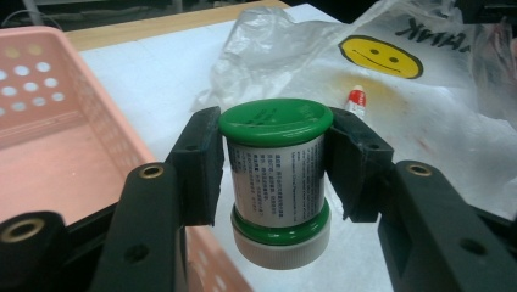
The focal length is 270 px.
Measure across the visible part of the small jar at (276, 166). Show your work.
Real size ≈ 6.0 cm
Opposite edges: (276, 99), (276, 268)
Apparent size = 268 − 99 = 169 px
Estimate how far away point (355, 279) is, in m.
0.205
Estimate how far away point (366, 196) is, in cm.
6.8
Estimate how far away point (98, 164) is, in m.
0.231
